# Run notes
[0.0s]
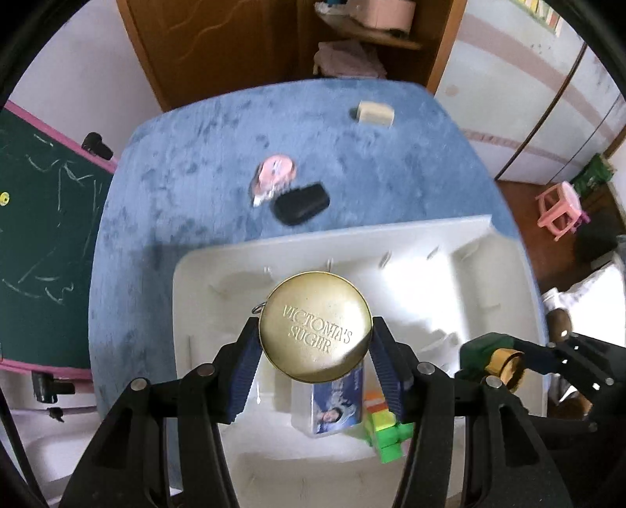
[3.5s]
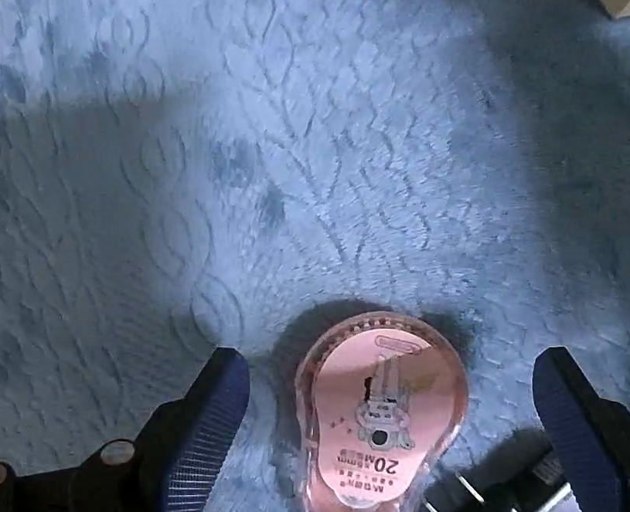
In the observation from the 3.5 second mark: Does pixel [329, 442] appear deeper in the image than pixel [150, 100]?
No.
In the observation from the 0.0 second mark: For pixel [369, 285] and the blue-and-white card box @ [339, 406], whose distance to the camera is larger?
Pixel [369, 285].
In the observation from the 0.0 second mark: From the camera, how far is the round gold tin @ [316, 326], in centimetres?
Roughly 10.1 centimeters.
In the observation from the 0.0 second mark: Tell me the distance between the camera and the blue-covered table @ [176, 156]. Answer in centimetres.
Roughly 31.2 centimeters.
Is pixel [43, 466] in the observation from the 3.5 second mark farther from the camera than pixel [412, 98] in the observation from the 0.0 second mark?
No.
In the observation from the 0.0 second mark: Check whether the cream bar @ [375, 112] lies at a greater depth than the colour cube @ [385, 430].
Yes.
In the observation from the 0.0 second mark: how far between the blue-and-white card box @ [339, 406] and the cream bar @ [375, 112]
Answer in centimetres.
Roughly 38.2 centimeters.
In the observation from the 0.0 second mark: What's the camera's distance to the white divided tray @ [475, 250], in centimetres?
Roughly 22.6 centimeters.
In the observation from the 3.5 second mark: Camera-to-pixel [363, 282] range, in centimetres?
Roughly 14.0 centimeters.
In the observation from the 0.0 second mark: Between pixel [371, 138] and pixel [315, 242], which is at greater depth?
Pixel [371, 138].
